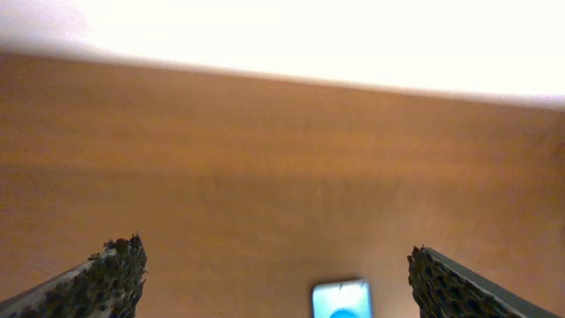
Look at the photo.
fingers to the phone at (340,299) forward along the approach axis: 15.1 cm
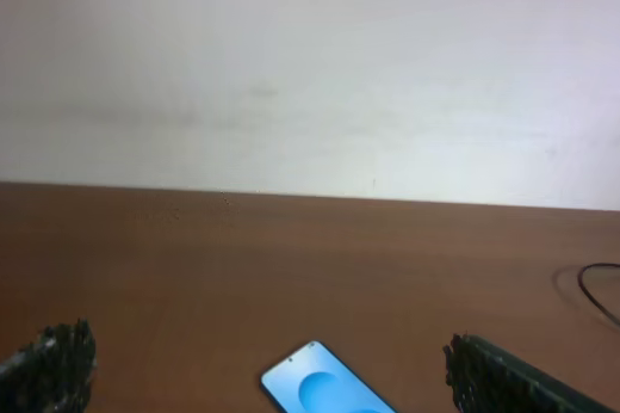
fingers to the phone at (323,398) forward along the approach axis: 16.6 cm
